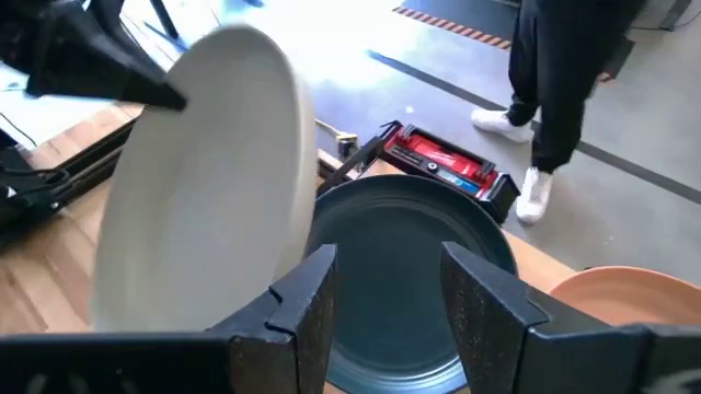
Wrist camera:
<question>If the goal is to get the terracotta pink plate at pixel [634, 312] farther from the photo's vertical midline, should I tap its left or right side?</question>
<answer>Left</answer>
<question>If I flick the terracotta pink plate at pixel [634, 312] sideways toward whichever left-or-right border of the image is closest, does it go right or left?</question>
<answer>Right</answer>
